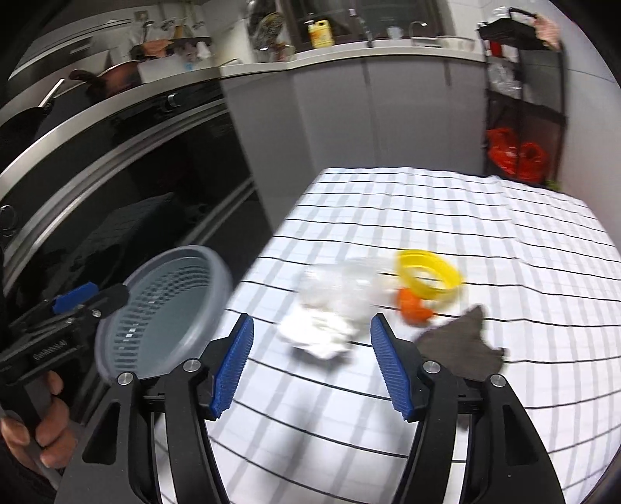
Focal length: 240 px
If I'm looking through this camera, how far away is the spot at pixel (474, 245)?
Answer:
Around 267 millimetres.
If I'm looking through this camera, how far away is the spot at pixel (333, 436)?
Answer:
Around 156 millimetres.
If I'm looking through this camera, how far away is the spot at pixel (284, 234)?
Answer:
Around 369 millimetres.
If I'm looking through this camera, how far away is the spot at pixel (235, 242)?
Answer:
Around 738 millimetres.
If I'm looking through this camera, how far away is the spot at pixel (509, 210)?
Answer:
Around 299 millimetres.
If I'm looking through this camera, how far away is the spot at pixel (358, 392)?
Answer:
Around 181 millimetres.
